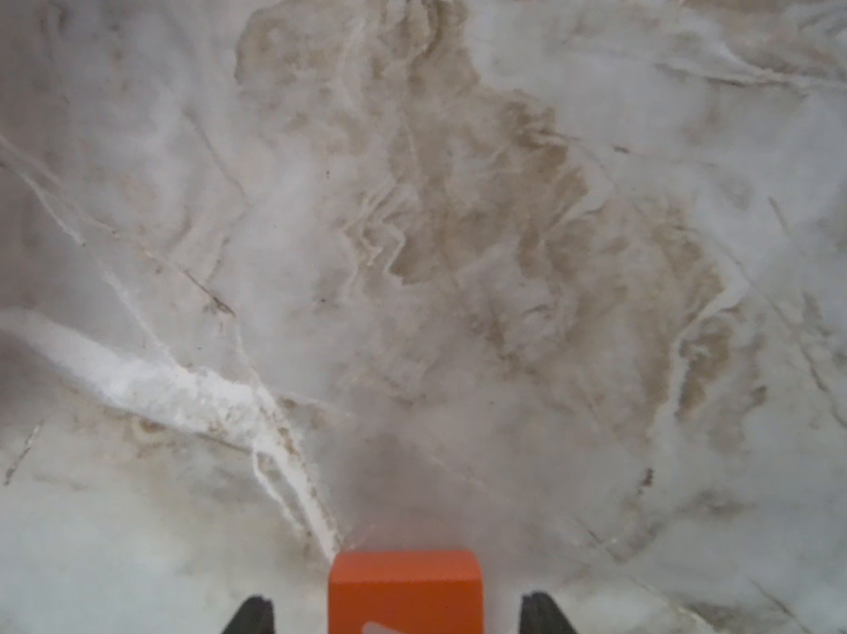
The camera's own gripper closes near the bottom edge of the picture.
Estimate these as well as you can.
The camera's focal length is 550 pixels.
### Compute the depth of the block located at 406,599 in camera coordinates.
around 104mm

